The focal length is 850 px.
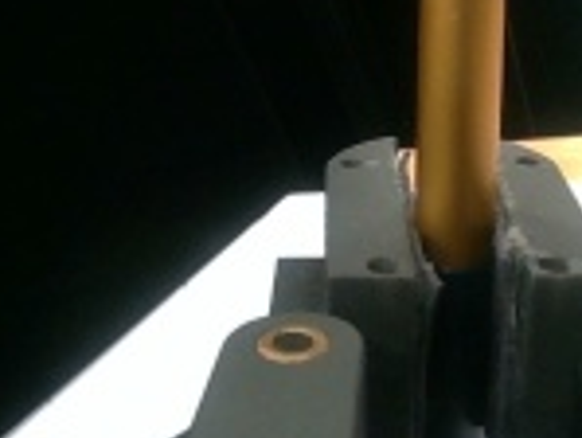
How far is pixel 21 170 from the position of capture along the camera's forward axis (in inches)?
48.63

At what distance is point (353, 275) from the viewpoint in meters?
0.08

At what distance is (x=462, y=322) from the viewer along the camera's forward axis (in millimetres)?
93

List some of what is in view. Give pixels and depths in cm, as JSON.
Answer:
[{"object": "paintbrush", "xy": [458, 21], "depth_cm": 8.9}]

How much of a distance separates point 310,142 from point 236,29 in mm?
241

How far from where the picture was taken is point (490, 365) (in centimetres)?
9.0

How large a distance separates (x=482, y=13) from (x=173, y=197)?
1.32m

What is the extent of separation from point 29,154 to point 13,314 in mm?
226

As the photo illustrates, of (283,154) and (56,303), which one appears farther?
(283,154)

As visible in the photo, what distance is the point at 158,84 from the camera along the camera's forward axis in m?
1.38

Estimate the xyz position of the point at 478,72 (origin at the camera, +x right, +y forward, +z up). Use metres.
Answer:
(0.020, 0.089, 0.016)

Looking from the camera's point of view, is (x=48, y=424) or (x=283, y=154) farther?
(x=283, y=154)

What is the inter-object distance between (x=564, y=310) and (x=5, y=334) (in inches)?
48.06

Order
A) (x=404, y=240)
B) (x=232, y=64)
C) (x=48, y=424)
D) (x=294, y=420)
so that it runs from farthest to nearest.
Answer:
1. (x=232, y=64)
2. (x=48, y=424)
3. (x=404, y=240)
4. (x=294, y=420)

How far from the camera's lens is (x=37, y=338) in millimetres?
1244

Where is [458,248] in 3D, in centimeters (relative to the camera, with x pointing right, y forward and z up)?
(1.9, 9.2, -0.3)

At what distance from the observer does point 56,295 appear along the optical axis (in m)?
1.26

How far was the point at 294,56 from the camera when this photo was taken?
150.8 cm
